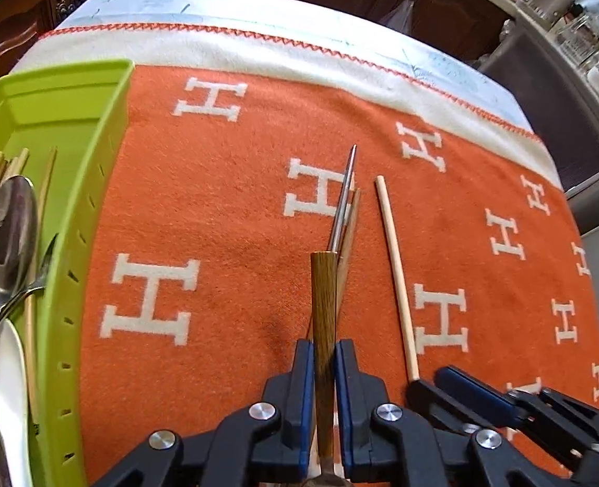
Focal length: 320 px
Need depth of the green tray at <78, 250> from the camera.
A) 14.4 inches B) 5.0 inches C) 8.5 inches D) 24.5 inches
Answer:
B)
Tell me how far into the scene the spoon at <324, 302> sits, measured from the camera.
A) 2.6 inches B) 4.8 inches C) 8.9 inches D) 1.4 inches
Answer:
B)
how far away is the pale chopstick at <396, 276> from the green tray at <78, 250>
A) 17.9 inches B) 7.0 inches C) 4.3 inches D) 11.2 inches
Answer:
B)
At what distance from the camera does the metal chopstick at <343, 197> appear?
A) 8.1 inches B) 17.2 inches C) 36.7 inches
Answer:
A)
Based on this photo, what's the distance between the metal chopstick at <343, 197> and the brown chopstick at <350, 229>?
Answer:
0.9 inches
i need the depth for the brown chopstick at <350, 229>
A) 4.2 inches B) 7.7 inches
Answer:
B)
